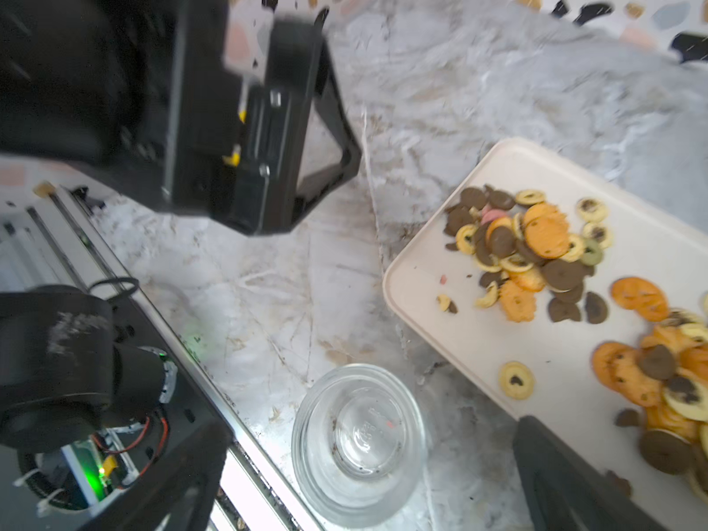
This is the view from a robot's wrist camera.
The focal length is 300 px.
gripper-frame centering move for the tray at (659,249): right 30 cm, down 4 cm
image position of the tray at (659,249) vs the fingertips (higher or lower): higher
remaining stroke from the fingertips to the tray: 23 cm
